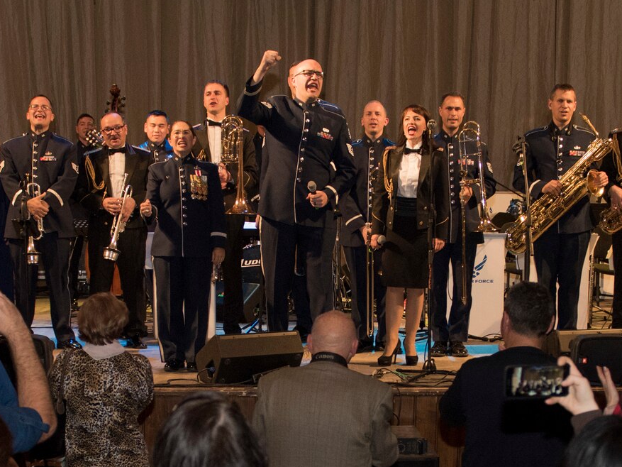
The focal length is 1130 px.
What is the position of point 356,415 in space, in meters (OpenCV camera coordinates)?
(0.13, 0.52, 3.19)

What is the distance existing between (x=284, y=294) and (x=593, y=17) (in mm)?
5749

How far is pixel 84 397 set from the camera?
409cm

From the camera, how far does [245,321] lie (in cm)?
819

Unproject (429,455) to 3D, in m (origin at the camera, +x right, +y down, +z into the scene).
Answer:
(0.52, 0.97, 4.89)

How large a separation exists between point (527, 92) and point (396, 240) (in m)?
5.14

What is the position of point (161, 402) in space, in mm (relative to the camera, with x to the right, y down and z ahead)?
(-737, 835, 5540)

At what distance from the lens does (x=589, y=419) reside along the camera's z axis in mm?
2264

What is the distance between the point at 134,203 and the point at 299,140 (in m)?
1.38

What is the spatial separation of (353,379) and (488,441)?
0.43m

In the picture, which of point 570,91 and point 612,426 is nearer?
point 612,426

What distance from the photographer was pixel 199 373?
578 cm

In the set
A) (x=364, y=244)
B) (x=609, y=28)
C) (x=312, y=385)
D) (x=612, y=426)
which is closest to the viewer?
(x=612, y=426)

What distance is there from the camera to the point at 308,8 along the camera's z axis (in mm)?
11210

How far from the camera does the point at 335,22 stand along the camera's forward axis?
11169 mm

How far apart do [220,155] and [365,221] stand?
1647 millimetres

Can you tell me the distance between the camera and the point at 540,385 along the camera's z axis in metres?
2.35

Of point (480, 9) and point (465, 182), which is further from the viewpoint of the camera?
point (480, 9)

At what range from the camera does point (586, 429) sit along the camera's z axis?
2.00m

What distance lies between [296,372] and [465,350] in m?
4.10

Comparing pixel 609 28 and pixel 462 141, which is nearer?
pixel 462 141

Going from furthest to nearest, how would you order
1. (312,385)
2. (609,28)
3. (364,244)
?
(609,28)
(364,244)
(312,385)

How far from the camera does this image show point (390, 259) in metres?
6.50
